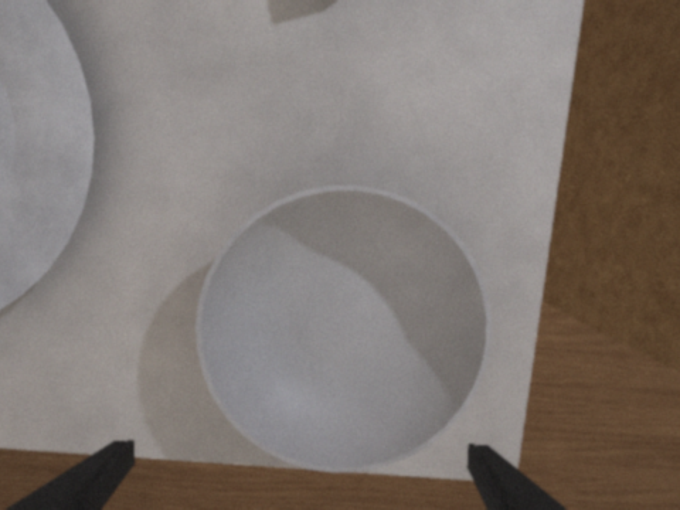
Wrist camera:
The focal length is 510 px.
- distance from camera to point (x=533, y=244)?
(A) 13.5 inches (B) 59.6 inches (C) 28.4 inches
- (A)
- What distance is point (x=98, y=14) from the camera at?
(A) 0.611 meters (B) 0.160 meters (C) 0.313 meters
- (C)
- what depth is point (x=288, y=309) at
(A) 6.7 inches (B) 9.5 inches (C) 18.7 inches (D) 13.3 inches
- (D)
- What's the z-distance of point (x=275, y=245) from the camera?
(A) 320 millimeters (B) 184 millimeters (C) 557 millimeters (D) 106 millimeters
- (A)
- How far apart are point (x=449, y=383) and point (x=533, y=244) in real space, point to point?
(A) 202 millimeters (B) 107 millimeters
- (B)
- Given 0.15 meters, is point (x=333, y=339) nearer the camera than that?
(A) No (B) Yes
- (A)
